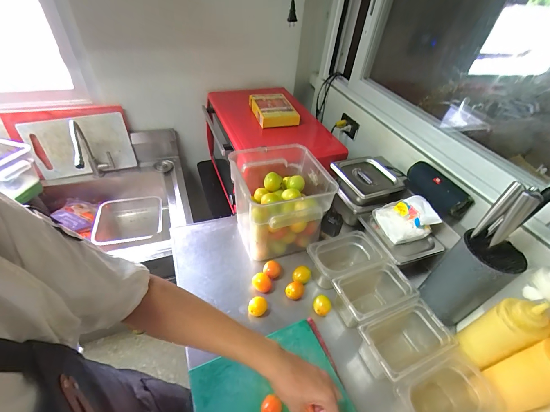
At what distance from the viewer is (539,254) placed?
0.585 m

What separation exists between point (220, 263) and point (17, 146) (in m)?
0.905

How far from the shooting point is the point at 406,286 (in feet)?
2.018

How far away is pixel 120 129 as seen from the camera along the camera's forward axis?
1084 mm

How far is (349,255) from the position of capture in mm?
743

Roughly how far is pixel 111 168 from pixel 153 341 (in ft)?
3.009

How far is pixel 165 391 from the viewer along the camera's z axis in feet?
1.791

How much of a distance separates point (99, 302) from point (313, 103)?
1.402m

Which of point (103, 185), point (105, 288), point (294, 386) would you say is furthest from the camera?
point (103, 185)

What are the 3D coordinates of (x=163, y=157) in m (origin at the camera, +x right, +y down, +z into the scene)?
(-0.523, -0.230, 1.259)

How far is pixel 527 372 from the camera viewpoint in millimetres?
433

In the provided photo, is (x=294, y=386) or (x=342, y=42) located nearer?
(x=294, y=386)

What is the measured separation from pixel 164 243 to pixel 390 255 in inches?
27.39

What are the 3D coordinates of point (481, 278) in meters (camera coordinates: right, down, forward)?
(0.394, 0.139, 0.512)

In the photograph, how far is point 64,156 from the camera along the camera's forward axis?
1046mm

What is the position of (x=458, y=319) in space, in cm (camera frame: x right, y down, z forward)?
(42.8, 26.4, 62.4)

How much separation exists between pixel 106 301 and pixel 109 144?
39.10 inches

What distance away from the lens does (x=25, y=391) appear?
0.698 ft

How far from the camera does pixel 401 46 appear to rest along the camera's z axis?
3.711 ft

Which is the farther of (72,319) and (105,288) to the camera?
(105,288)

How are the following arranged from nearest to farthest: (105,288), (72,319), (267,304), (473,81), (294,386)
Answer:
(72,319), (105,288), (294,386), (267,304), (473,81)

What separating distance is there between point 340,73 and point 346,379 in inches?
47.73

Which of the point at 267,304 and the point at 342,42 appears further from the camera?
the point at 342,42
